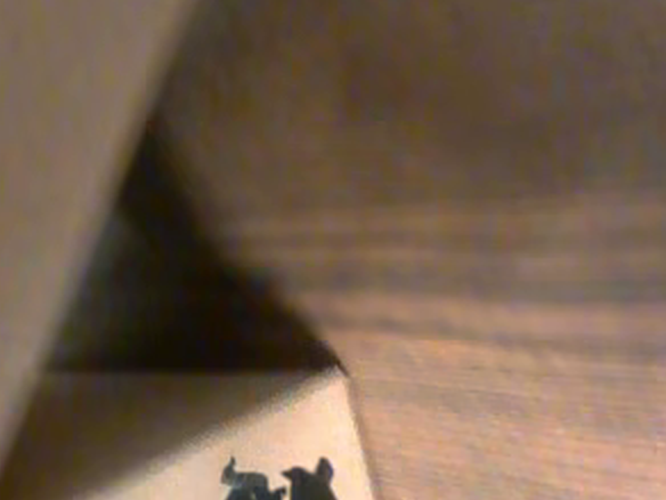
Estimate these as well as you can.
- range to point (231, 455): 15.9cm
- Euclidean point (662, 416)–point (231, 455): 8.5cm
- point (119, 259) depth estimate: 24.5cm
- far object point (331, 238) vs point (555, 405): Point (331, 238)
